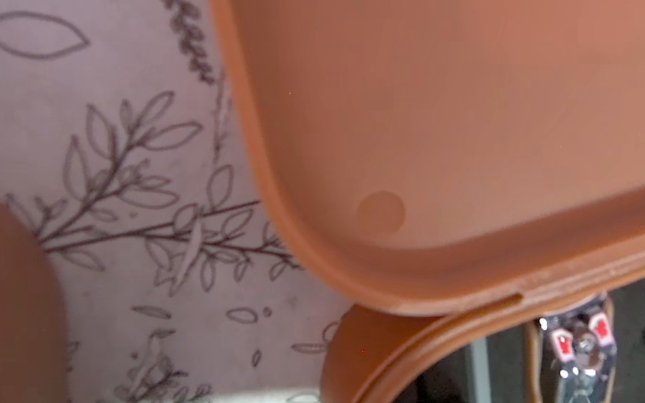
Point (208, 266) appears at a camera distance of 87 millimetres.
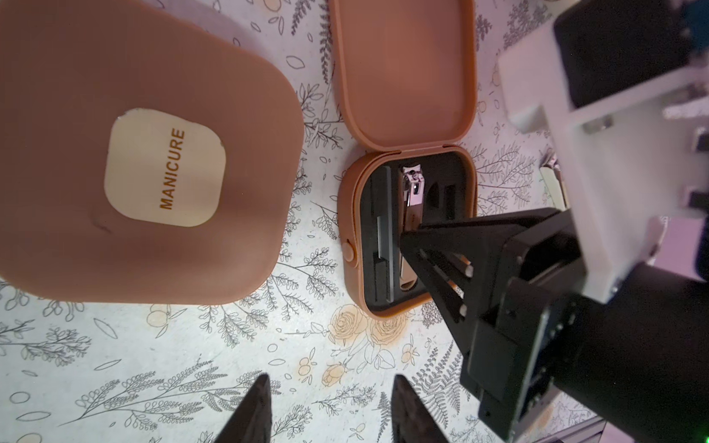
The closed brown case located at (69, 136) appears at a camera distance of 89 millimetres.
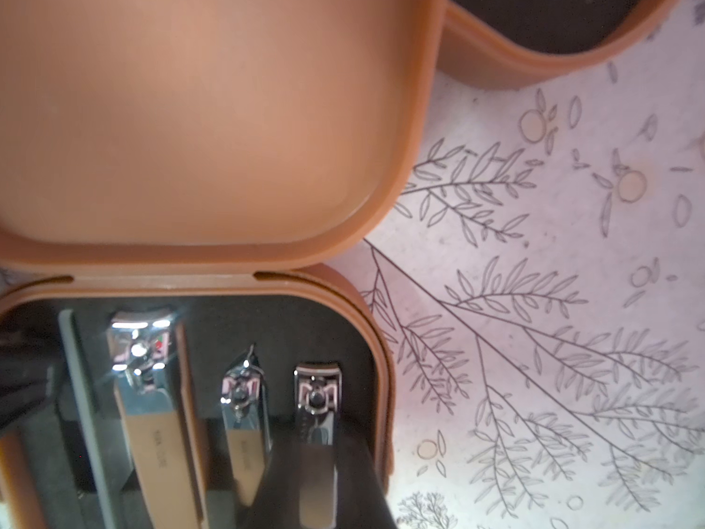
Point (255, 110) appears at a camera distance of 65 millimetres.
